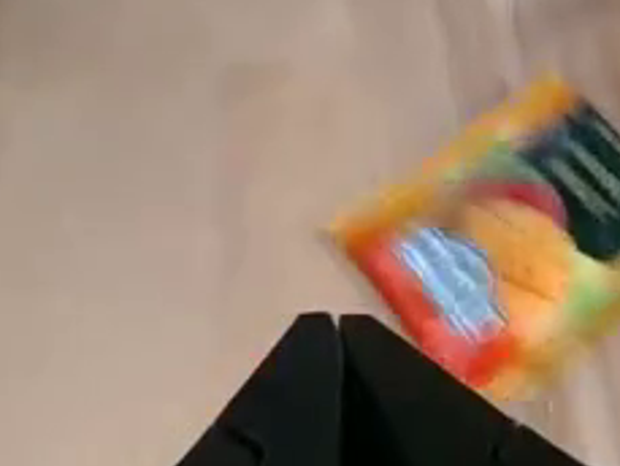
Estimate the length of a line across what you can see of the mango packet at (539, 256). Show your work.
Actual size ≈ 6.7 cm
Edges: (455, 140), (597, 335)
Size in the image = sqrt((597 - 455)^2 + (335 - 140)^2) = 241 px
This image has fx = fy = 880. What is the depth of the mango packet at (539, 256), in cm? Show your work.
Depth = focal length * actual size / size in the image = 880 * 6.7 / 241 = 24.5 cm
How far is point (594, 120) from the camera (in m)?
0.24
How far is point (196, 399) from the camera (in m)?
0.24
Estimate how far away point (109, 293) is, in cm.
27.4
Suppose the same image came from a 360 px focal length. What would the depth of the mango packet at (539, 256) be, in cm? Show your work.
Depth = focal length * actual size / size in the image = 360 * 6.7 / 241 = 10.0 cm
